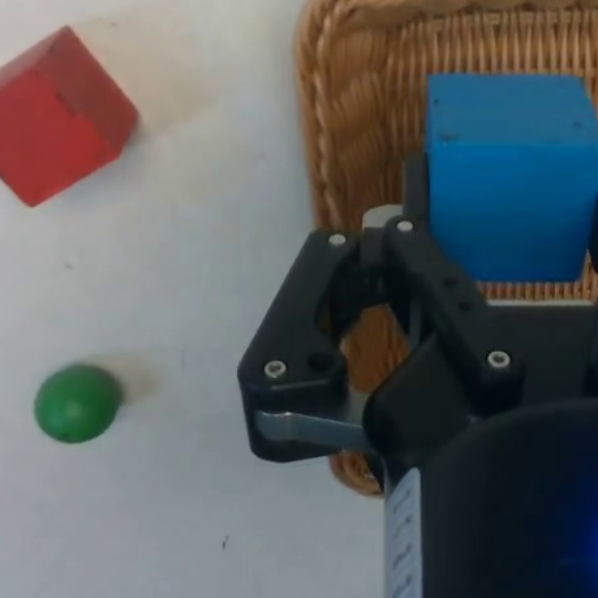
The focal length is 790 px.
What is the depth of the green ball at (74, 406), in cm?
43.4
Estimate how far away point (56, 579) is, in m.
0.585
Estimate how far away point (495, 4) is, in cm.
34.1
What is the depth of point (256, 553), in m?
0.583
